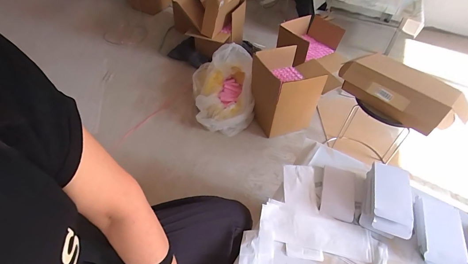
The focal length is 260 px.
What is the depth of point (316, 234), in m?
0.634
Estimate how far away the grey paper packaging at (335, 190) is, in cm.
71.2
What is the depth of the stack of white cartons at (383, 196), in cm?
65.9
